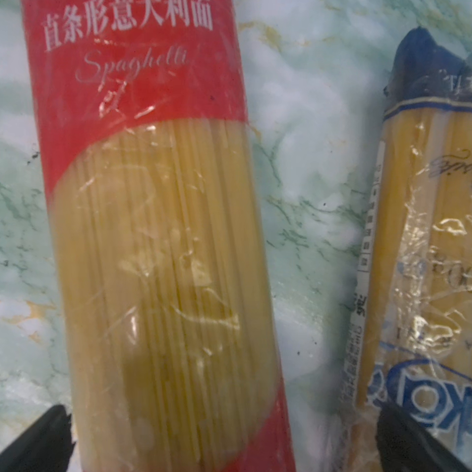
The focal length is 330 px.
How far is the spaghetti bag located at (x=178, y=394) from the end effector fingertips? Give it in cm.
1.8 centimetres
